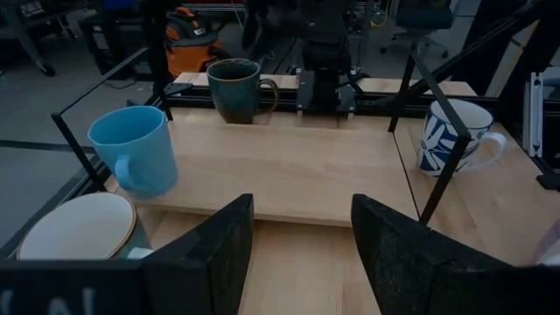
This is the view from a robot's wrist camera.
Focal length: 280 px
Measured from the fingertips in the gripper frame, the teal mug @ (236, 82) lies 92 millimetres left, 14 millimetres up and 420 millimetres forward.
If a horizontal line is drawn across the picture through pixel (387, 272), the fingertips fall above it.
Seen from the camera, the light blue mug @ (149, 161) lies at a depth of 338 millimetres.
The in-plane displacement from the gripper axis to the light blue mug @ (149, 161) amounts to 170 millimetres left and 61 millimetres down.
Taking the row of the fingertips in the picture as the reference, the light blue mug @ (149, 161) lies above it.
